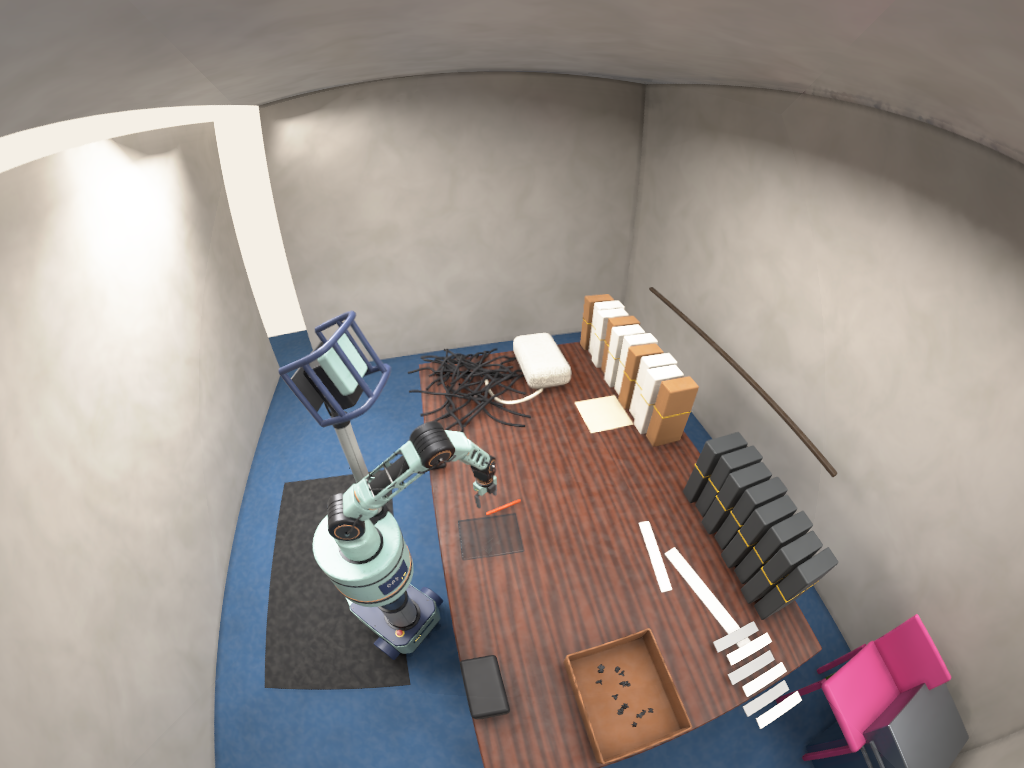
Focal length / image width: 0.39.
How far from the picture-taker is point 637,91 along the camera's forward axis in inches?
112.74

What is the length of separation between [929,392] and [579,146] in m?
3.259

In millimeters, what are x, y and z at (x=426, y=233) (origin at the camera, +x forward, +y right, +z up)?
(3344, -766, 1348)

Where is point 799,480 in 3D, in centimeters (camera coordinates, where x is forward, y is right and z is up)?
(210.8, 190.1, -63.8)

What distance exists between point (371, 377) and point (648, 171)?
10.980ft

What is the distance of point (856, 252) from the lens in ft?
4.800

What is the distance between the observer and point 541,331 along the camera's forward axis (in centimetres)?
428.9

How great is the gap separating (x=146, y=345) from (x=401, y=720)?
2515 mm

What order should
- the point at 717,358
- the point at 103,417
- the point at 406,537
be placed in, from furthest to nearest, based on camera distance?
the point at 717,358
the point at 406,537
the point at 103,417

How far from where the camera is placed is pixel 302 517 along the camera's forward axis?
8.138ft

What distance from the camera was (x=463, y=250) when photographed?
3.530 m

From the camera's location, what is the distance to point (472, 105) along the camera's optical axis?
2.727 meters

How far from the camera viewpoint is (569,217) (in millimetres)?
3554

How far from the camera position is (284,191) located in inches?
108.27

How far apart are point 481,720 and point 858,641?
236.8 centimetres

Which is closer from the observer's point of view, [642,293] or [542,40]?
[542,40]

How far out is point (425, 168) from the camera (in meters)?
2.981

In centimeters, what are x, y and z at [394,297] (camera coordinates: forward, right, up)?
(364.5, -112.5, 82.8)

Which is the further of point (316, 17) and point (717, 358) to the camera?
point (717, 358)

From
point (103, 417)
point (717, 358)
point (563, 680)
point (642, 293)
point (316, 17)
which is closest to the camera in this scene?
point (316, 17)

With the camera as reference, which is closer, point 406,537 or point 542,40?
point 542,40

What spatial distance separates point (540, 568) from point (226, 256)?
3401mm

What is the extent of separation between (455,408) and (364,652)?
1.535 m
